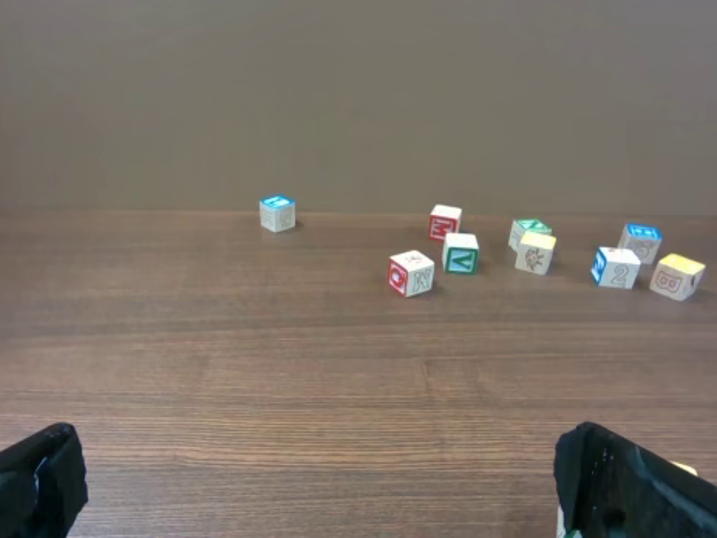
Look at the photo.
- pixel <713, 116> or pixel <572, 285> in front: pixel <572, 285>
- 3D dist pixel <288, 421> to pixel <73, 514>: 24 cm
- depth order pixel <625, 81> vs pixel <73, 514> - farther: pixel <625, 81>
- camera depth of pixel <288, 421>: 32 cm
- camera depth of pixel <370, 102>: 57 cm
